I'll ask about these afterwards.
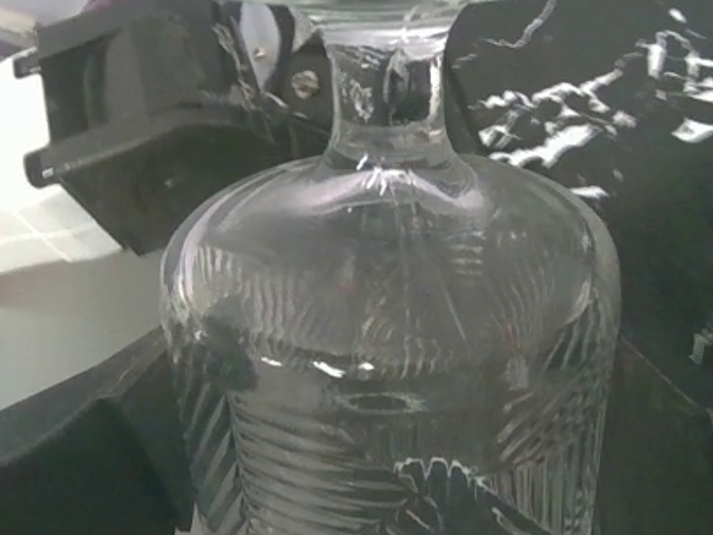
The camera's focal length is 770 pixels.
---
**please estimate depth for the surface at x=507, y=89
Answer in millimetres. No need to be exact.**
Roughly 315 mm

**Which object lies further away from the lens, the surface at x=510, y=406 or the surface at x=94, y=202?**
The surface at x=94, y=202

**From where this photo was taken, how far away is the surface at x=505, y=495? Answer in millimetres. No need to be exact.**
Roughly 94 mm

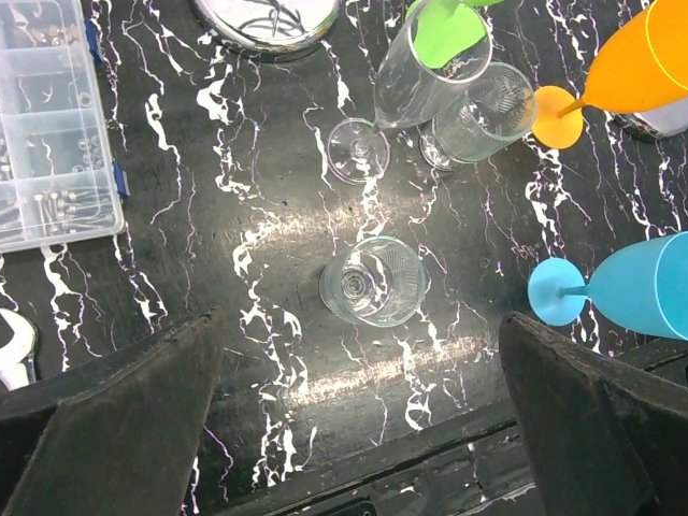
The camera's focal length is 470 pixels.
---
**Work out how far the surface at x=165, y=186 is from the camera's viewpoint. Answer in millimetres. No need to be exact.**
Roughly 423 mm

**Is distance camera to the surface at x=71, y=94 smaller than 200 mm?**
No

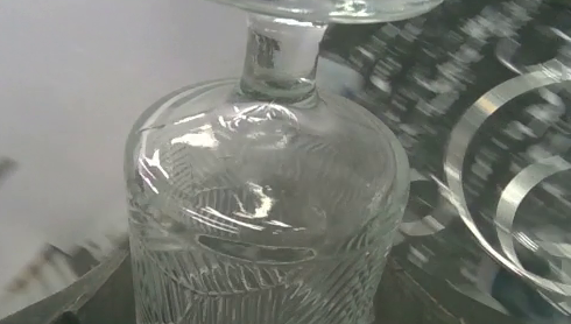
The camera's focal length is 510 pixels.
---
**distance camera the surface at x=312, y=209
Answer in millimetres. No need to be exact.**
Roughly 102 mm

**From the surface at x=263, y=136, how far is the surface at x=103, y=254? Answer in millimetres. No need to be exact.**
Roughly 736 mm

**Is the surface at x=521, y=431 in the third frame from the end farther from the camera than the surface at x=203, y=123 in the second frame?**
No

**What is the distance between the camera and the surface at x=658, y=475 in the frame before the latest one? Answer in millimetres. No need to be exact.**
Roughly 67 mm

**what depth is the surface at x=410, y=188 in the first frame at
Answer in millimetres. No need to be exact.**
Roughly 95 mm

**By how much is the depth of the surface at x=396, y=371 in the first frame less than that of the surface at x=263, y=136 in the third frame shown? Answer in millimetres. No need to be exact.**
22 mm

